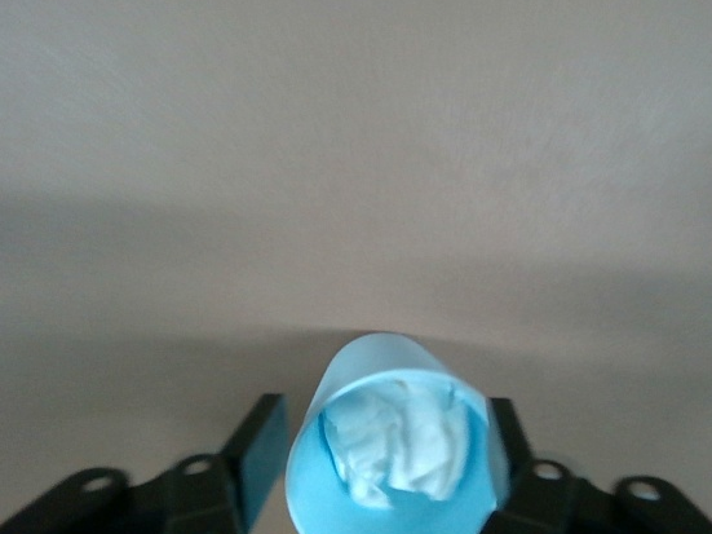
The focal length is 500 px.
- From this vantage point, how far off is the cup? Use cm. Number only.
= 17.1
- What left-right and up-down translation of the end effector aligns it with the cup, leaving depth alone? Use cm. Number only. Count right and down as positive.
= -1.8, +3.4
